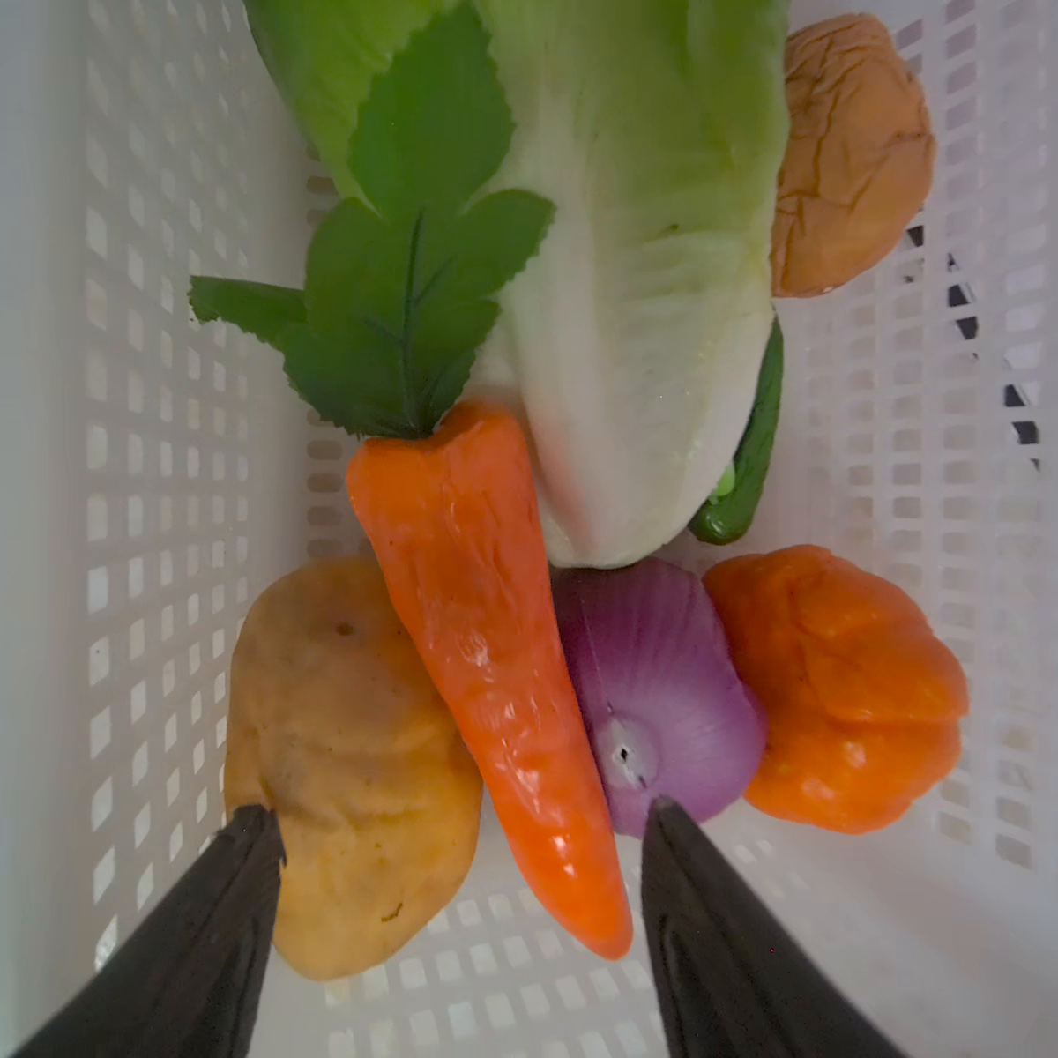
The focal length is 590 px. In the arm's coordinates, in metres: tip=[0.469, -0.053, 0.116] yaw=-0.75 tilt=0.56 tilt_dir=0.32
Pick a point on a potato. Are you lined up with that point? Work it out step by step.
Potato: pixel (347, 751)
Where the gripper would land: (401, 758)
Offset right in the image ~ -0.011 m
Offset up in the image ~ 0.002 m
Image right, in the arm's axes = (cos(yaw), sin(yaw)) = (cos(-0.75), sin(-0.75)) = (0.732, -0.682)
Image up, in the arm's axes = (-sin(yaw), cos(yaw)) = (0.682, 0.732)
Move = offset right * image right + offset up * image up = -0.011 * (0.732, -0.682) + 0.002 * (0.682, 0.732) = (-0.007, 0.009) m
Goal = tip + move = (0.469, -0.053) + (-0.007, 0.009) = (0.462, -0.044) m
Distance to move = sqrt((-0.007)**2 + 0.009**2) = 0.011 m
Lined up (within 0.02 m)? 0.011 < 0.02, so yes
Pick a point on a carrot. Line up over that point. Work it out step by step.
Carrot: pixel (441, 494)
Where the gripper would land: (401, 758)
Offset right in the image ~ 0.003 m
Offset up in the image ~ 0.052 m
Image right, in the arm's axes = (cos(yaw), sin(yaw)) = (cos(-0.75), sin(-0.75)) = (0.732, -0.682)
Image up, in the arm's axes = (-sin(yaw), cos(yaw)) = (0.682, 0.732)
Move = offset right * image right + offset up * image up = 0.003 * (0.732, -0.682) + 0.052 * (0.682, 0.732) = (0.038, 0.036) m
Goal = tip + move = (0.469, -0.053) + (0.038, 0.036) = (0.507, -0.017) m
Distance to move = sqrt(0.038**2 + 0.036**2) = 0.052 m
Lined up before the move (within 0.02 m)? 0.052 >= 0.02, so no
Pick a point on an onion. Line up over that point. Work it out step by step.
Onion: pixel (676, 721)
Where the gripper would land: (401, 758)
Offset right in the image ~ 0.070 m
Offset up in the image ~ 0.001 m
Image right, in the arm's axes = (cos(yaw), sin(yaw)) = (cos(-0.75), sin(-0.75)) = (0.732, -0.682)
Image up, in the arm's axes = (-sin(yaw), cos(yaw)) = (0.682, 0.732)
Move = offset right * image right + offset up * image up = 0.070 * (0.732, -0.682) + 0.001 * (0.682, 0.732) = (0.052, -0.047) m
Goal = tip + move = (0.469, -0.053) + (0.052, -0.047) = (0.521, -0.100) m
Distance to move = sqrt(0.052**2 + (-0.047)**2) = 0.070 m
Lined up before the move (within 0.02 m)? 0.070 >= 0.02, so no
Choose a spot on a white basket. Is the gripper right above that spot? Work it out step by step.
White basket: pixel (141, 479)
Where the gripper would land: (401, 758)
Offset right in the image ~ -0.049 m
Offset up in the image ~ 0.056 m
Image right, in the arm's axes = (cos(yaw), sin(yaw)) = (cos(-0.75), sin(-0.75)) = (0.732, -0.682)
Image up, in the arm's axes = (-sin(yaw), cos(yaw)) = (0.682, 0.732)
Move = offset right * image right + offset up * image up = -0.049 * (0.732, -0.682) + 0.056 * (0.682, 0.732) = (0.002, 0.074) m
Goal = tip + move = (0.469, -0.053) + (0.002, 0.074) = (0.471, 0.021) m
Distance to move = sqrt(0.002**2 + 0.074**2) = 0.074 m
Lined up (within 0.02 m)? 0.074 >= 0.02, so no
